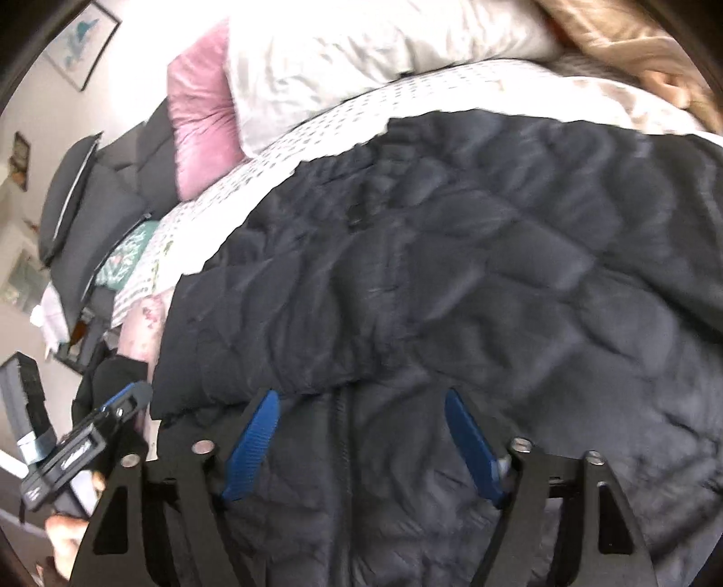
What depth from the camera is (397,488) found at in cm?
13.3

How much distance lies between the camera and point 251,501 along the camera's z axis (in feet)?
0.533

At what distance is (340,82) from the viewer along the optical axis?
1.390ft

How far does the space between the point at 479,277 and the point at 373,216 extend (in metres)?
0.117

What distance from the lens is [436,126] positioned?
0.225 meters

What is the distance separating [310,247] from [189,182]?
80.3 centimetres

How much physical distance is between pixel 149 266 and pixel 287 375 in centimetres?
81.0

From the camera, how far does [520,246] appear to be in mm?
159

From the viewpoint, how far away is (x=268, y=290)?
0.256 m

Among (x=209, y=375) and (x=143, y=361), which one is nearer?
(x=209, y=375)

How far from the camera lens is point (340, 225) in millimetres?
259

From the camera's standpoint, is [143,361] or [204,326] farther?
[143,361]

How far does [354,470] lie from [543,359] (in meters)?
0.128

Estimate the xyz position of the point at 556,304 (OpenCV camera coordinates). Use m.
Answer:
(0.112, -0.004, 0.132)

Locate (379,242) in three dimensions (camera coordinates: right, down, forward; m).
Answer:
(0.014, -0.056, 0.220)

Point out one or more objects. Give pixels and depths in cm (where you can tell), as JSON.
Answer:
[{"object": "pink cushion", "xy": [203, 113], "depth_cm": 63.4}, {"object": "bed", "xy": [343, 131], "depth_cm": 35.3}, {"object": "white pillow", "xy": [361, 54]}, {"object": "dark quilted jacket", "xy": [475, 280], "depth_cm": 16.7}]

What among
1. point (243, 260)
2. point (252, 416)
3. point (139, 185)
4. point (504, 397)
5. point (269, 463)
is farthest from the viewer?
point (139, 185)

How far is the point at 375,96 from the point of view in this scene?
423mm
